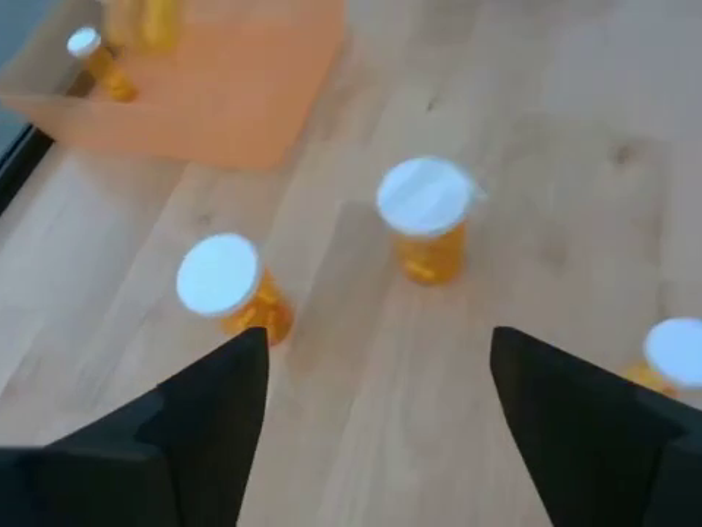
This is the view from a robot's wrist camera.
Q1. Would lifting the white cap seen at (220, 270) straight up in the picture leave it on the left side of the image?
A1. yes

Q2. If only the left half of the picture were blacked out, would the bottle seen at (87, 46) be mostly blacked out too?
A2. yes

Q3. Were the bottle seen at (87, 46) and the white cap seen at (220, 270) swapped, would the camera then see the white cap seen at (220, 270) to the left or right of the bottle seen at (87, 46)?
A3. left

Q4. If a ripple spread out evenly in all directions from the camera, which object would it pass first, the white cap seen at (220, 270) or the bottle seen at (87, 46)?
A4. the white cap

